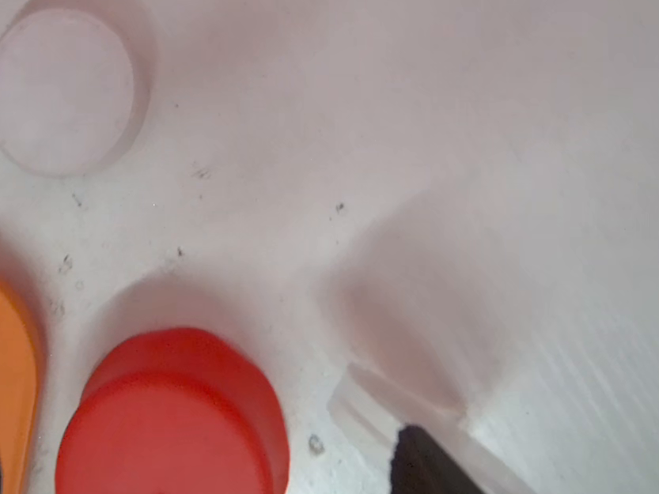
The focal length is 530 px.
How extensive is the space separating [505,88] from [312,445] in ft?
0.411

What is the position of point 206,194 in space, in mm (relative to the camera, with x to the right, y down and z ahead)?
(-42, -17, 178)

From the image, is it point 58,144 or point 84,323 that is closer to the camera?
point 58,144

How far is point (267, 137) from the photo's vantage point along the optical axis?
17.8 cm

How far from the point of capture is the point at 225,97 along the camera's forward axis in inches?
6.88

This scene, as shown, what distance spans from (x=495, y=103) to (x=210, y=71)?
0.306ft

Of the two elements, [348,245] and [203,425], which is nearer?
[203,425]

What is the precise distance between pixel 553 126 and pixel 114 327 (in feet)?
0.515

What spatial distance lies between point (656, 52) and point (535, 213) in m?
0.058

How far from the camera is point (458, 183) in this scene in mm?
185

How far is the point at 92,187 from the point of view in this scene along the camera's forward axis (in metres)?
0.174

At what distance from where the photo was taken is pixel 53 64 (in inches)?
6.15

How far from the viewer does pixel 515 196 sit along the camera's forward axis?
0.187 meters

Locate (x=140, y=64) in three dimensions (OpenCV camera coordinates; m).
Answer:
(-0.066, -0.059, 0.170)

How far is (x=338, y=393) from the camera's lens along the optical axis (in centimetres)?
19.0

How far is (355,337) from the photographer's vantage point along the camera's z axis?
18.8 centimetres

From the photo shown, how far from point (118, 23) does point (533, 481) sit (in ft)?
0.637

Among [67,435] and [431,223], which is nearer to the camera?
[67,435]

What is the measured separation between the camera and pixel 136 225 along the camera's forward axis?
17.7cm

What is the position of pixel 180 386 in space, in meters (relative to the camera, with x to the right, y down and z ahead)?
(-0.044, 0.038, 0.157)
